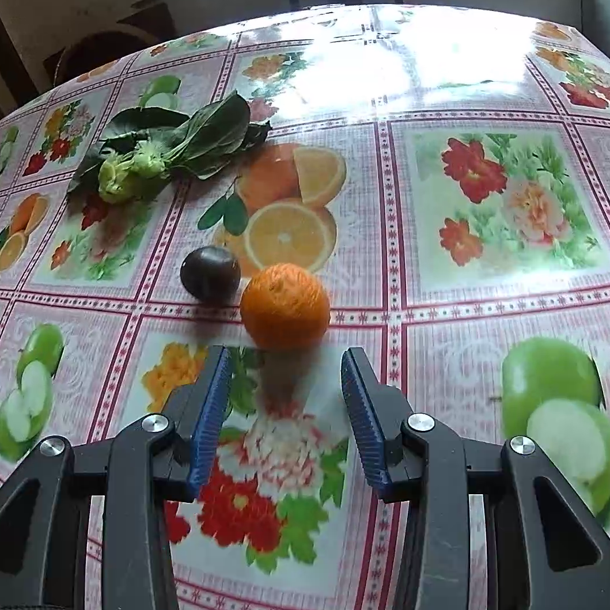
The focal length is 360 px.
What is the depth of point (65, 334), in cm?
17.4
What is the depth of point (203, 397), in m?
0.091
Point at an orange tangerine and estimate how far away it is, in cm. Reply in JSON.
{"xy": [285, 306], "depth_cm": 12.5}
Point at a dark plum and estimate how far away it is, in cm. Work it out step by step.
Location: (210, 273)
Endpoints: (202, 303), (217, 246)
Size in the image = √((217 − 202)² + (303 − 246)²) = 59 px
True size ≈ 2.7 cm
Distance from the camera = focal length × true size / size in the image = 360 × 2.7 / 59 = 16.5 cm
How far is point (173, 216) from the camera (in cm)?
20.7
